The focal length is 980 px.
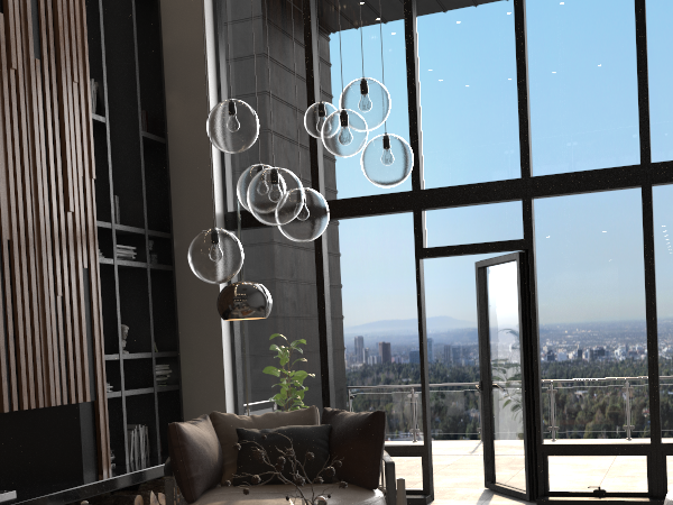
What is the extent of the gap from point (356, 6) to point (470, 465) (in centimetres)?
467

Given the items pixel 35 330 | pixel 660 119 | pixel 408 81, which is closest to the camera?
pixel 35 330

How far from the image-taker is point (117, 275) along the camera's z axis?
7651mm

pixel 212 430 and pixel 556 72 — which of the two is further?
pixel 556 72

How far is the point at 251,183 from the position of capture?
161 inches

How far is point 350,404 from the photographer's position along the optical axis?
8236 millimetres

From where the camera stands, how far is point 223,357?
836 centimetres

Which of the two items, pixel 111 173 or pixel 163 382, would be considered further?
pixel 163 382

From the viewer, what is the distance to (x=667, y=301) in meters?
7.49

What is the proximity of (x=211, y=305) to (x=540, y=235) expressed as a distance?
2770mm

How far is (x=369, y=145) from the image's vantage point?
4516mm

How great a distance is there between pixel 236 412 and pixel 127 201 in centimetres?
203

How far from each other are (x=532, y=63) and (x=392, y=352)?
2488 mm

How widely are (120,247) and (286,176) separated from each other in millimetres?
4119

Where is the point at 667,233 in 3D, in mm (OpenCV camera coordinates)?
(2431, -115, 7535)

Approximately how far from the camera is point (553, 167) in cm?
784

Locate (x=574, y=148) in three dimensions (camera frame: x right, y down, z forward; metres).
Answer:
(1.80, -0.76, 7.81)

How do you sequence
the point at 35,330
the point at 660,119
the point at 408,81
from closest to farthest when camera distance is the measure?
the point at 35,330
the point at 660,119
the point at 408,81

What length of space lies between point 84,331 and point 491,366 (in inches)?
138

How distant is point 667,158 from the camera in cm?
758

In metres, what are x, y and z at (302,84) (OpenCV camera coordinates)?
(-0.30, -1.40, 8.58)

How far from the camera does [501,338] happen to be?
8240 millimetres

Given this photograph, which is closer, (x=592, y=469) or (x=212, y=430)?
(x=212, y=430)
